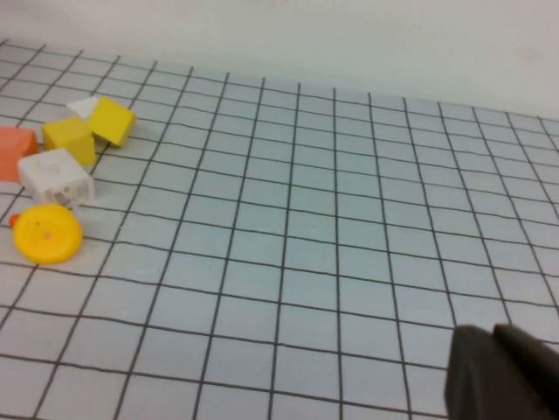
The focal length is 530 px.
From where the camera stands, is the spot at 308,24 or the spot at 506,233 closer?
The spot at 506,233 is the nearer one.
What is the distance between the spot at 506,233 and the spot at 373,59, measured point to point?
About 28.6 cm apart.
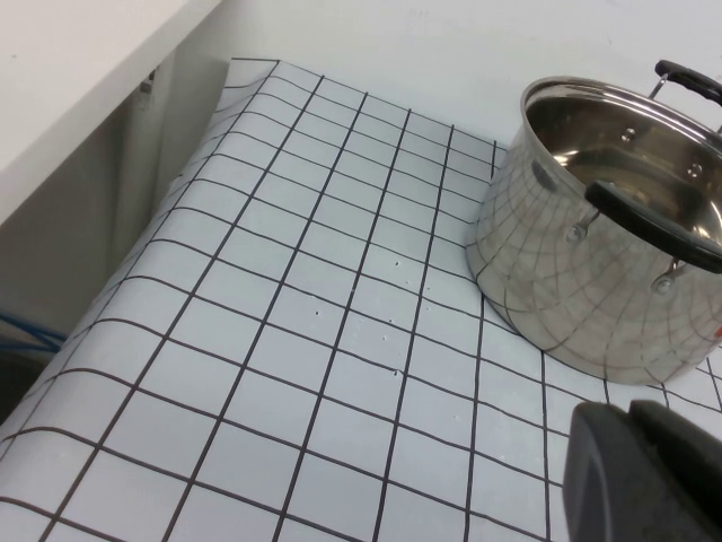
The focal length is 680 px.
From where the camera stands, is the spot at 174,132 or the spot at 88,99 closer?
The spot at 88,99 is the nearer one.
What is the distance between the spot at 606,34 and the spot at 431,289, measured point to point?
About 33.9 cm apart.
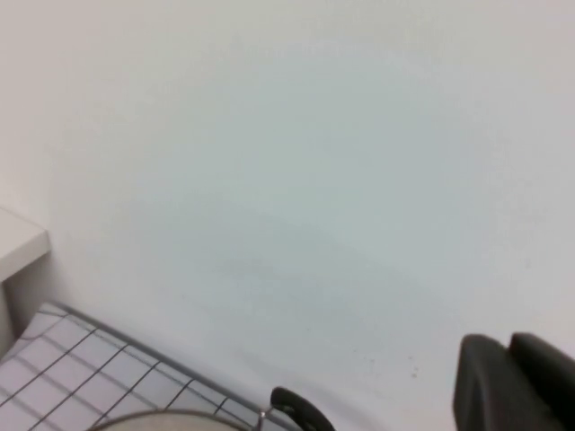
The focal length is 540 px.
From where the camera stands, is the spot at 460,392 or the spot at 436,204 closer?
The spot at 460,392 is the nearer one.
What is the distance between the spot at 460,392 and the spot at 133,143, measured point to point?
About 46.7 cm apart.
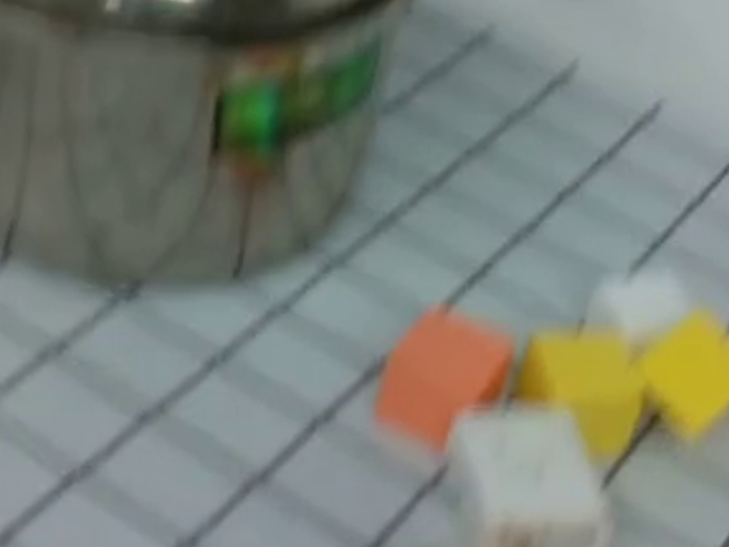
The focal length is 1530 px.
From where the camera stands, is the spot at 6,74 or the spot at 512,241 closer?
The spot at 6,74 is the nearer one.
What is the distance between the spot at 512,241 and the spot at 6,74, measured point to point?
About 23.3 cm apart.
